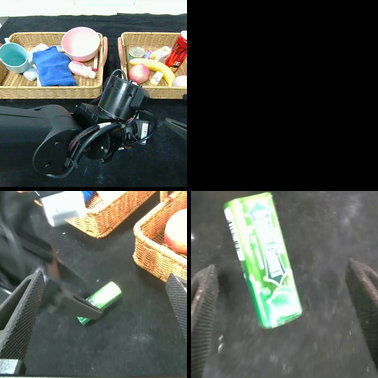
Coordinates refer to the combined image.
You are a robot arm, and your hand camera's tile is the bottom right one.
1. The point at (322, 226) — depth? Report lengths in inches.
6.9 inches
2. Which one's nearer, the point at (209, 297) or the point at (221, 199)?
the point at (209, 297)
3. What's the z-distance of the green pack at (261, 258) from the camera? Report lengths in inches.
5.3 inches
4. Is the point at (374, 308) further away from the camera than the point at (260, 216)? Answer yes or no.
no
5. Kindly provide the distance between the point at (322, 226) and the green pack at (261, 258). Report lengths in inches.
2.5 inches
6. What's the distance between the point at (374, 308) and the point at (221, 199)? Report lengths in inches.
4.3 inches
